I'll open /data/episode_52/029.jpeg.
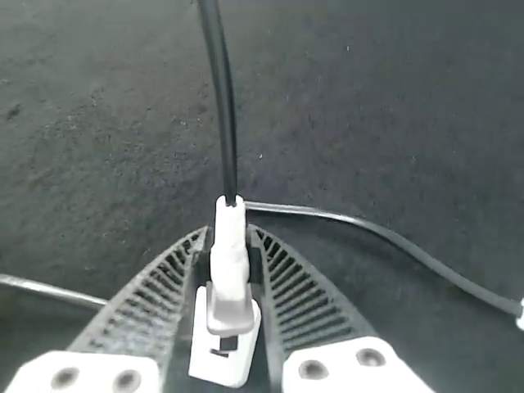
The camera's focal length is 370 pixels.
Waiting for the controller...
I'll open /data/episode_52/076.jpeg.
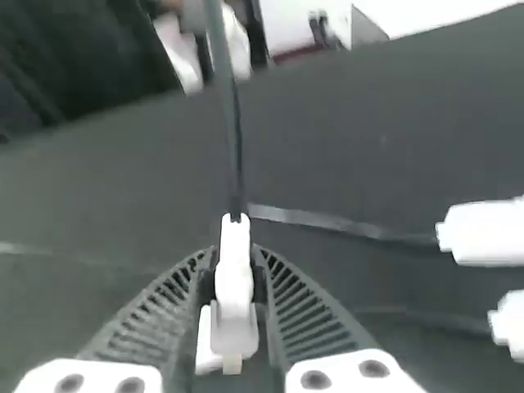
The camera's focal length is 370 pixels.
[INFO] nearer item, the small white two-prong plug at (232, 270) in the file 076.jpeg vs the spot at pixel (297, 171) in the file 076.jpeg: The small white two-prong plug at (232, 270) in the file 076.jpeg.
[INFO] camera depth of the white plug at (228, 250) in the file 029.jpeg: 12 centimetres.
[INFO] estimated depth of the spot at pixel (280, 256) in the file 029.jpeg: 12 centimetres.
